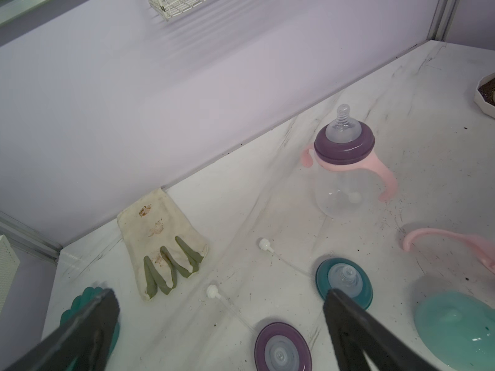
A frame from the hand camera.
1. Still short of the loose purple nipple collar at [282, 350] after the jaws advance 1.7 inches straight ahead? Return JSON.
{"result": true}
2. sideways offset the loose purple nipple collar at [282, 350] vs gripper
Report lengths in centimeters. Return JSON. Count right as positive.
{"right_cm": 7.0}
